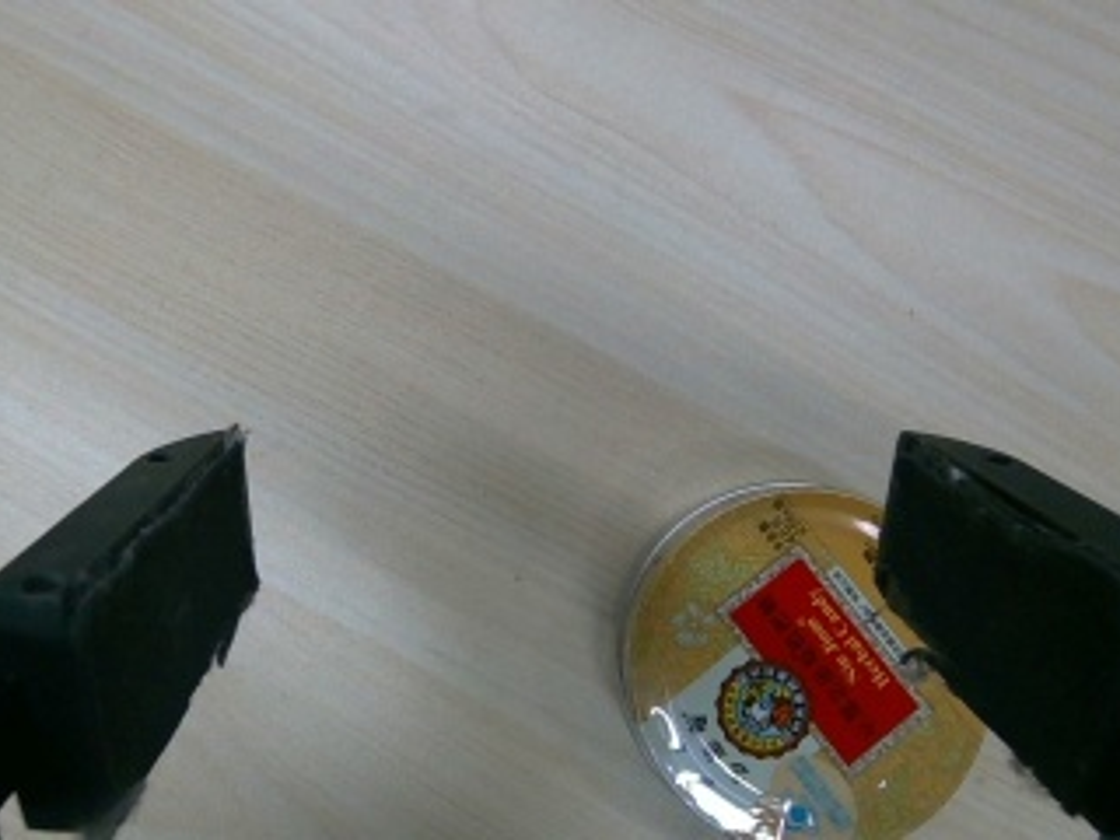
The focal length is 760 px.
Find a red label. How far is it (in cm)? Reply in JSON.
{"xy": [792, 621], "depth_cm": 14.5}
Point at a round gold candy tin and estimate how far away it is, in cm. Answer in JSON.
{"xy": [813, 743], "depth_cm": 14.3}
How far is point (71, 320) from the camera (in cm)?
17.3
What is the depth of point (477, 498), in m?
0.17
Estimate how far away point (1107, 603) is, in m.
0.06
